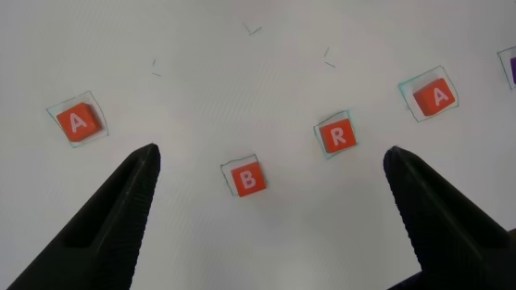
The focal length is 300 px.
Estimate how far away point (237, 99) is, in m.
0.32
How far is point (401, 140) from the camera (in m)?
0.33
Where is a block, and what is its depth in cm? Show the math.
Pixel: (434, 97)
Edges: (427, 84), (441, 109)
Span in the image = sqrt((441 - 427)**2 + (109 - 84)**2) = 29 px
True span ~ 3.1 cm
Depth = focal length * true span / span in the image = 300 * 3.1 / 29 = 32.1 cm
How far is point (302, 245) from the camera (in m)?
0.33
